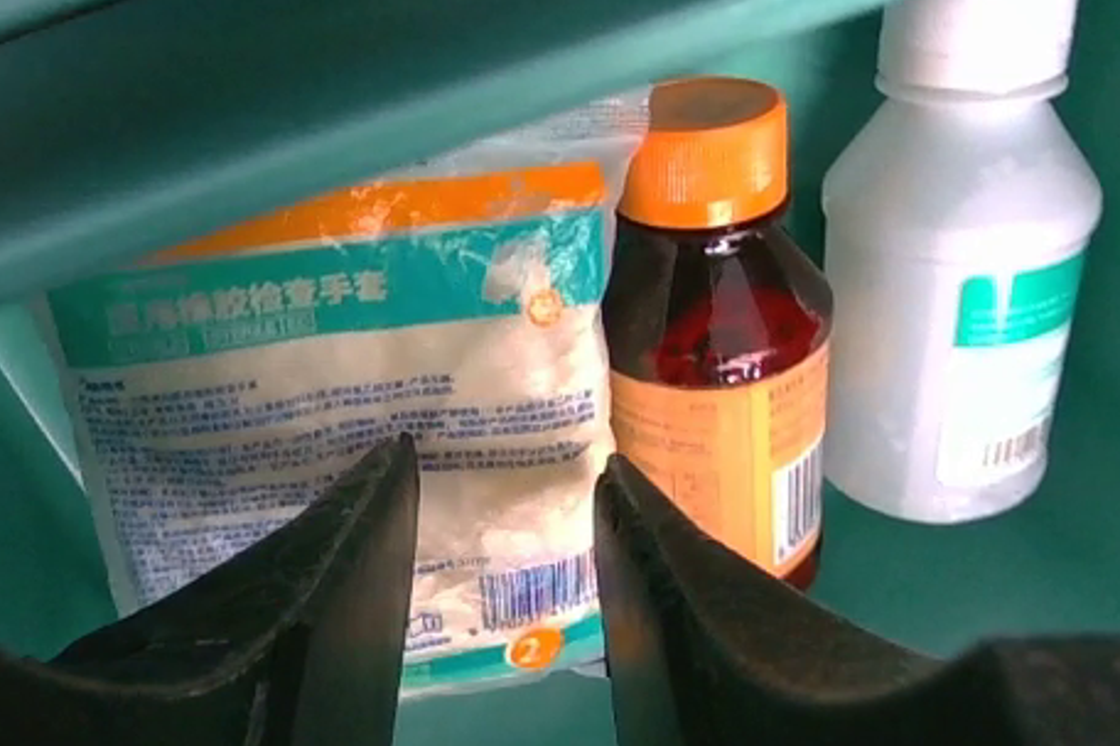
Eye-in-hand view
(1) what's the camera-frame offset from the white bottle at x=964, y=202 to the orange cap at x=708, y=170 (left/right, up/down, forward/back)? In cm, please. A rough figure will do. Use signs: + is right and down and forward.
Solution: -4, 0, -1
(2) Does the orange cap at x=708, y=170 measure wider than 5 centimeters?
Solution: no
